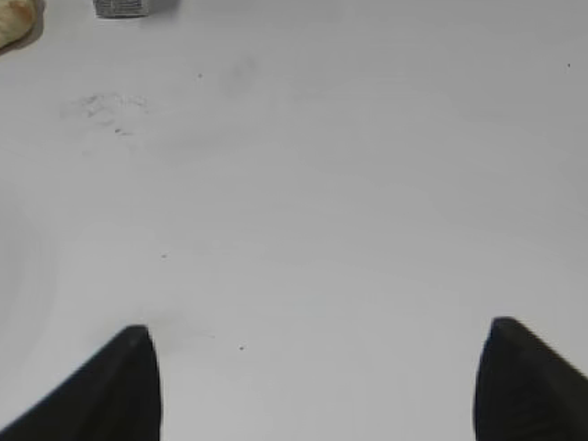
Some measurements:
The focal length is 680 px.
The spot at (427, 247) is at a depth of 39 centimeters.
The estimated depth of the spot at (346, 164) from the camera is 44 centimeters.
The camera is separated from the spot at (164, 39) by 54 centimeters.
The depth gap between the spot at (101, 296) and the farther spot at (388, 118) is 7 centimeters.
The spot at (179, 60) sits 52 centimeters from the camera.
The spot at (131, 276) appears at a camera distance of 40 centimeters.
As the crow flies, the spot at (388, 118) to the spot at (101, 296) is 22 centimeters.
